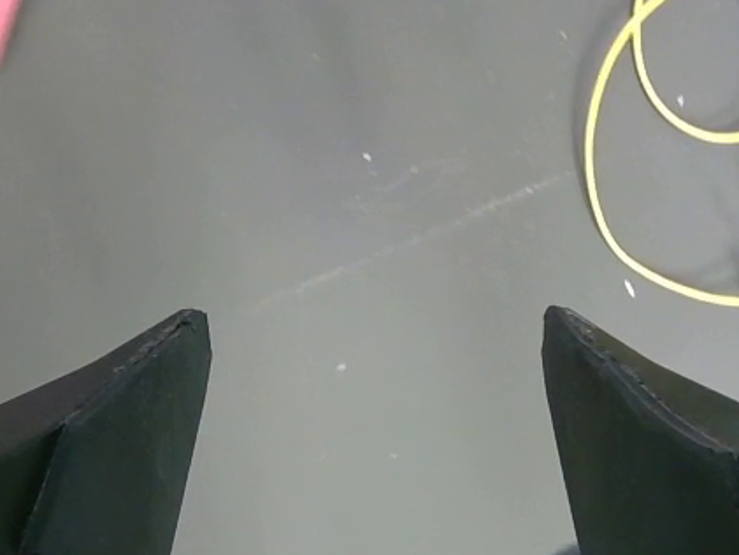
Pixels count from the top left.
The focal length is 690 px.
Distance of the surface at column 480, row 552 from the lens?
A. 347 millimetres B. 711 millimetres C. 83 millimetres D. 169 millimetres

A

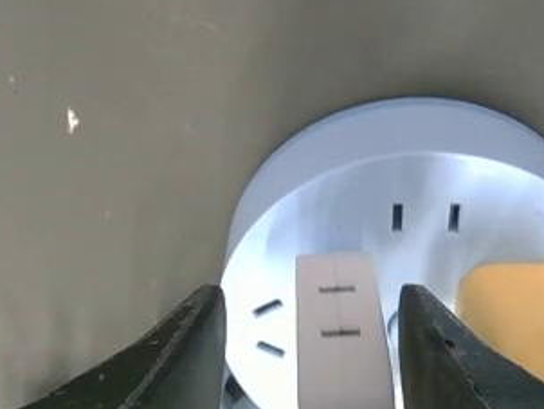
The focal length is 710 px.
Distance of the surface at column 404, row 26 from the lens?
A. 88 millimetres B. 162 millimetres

B

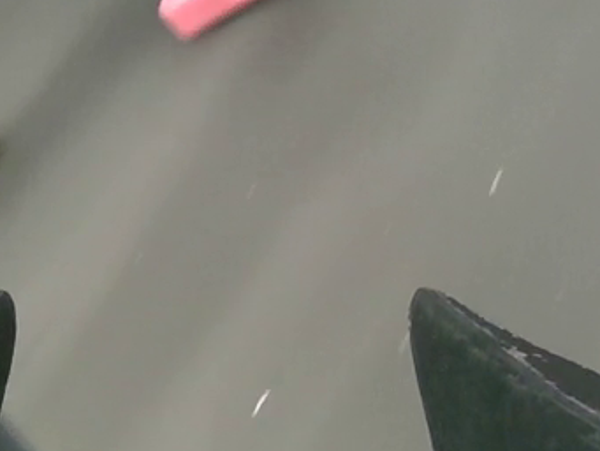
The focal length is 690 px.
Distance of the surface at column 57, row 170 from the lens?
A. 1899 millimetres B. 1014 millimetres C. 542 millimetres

C

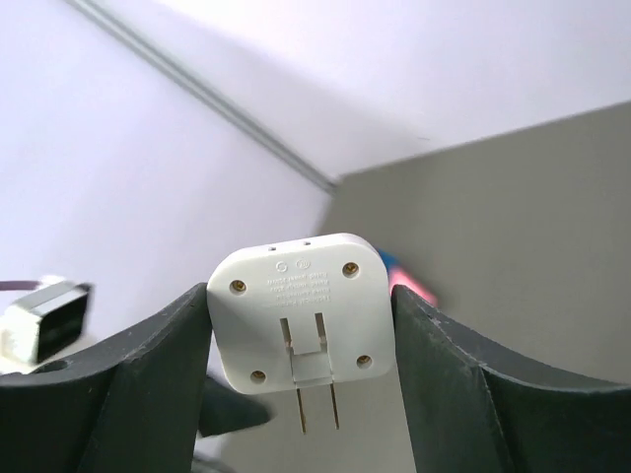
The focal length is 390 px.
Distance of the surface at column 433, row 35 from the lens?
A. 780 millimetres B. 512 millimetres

B

